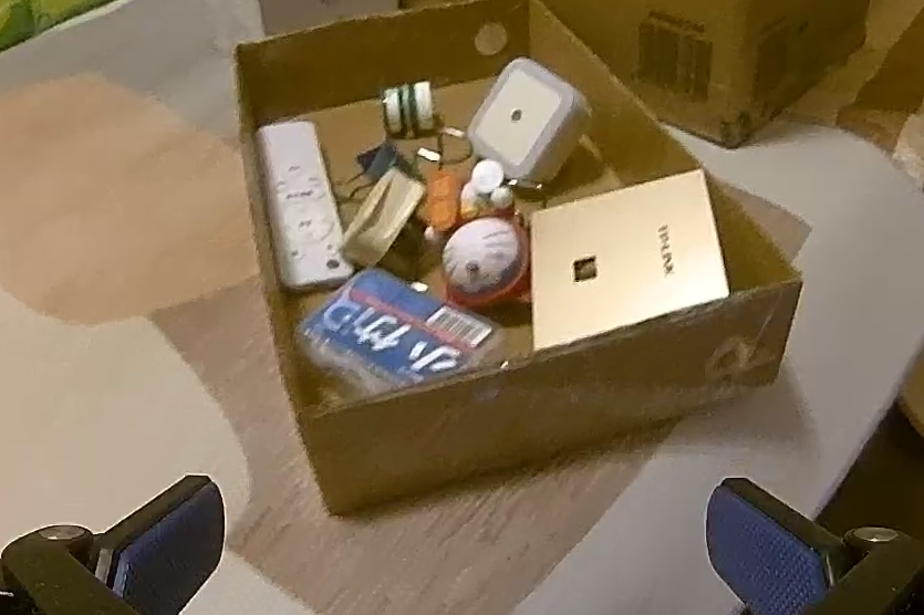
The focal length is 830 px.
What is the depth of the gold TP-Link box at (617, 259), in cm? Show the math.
Actual size ~ 8.8 cm
Edge pixels: (531, 282), (717, 233)
Apparent size = sqrt((717 - 531)**2 + (282 - 233)**2) = 192 px
Depth = focal length * actual size / apparent size = 830 * 8.8 / 192 = 38.0 cm
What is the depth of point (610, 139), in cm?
48.8
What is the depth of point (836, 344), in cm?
41.0
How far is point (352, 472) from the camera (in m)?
0.314
